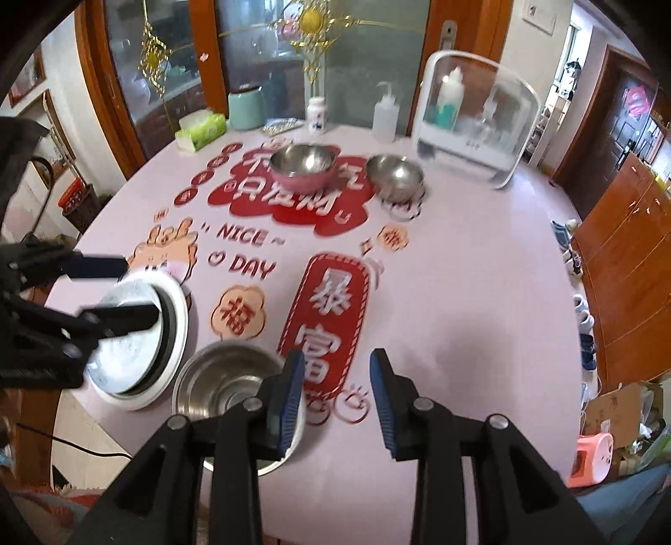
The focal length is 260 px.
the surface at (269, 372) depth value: 10.2 inches.
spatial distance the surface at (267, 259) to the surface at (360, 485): 13.2 inches.
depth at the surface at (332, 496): 8.7 inches.
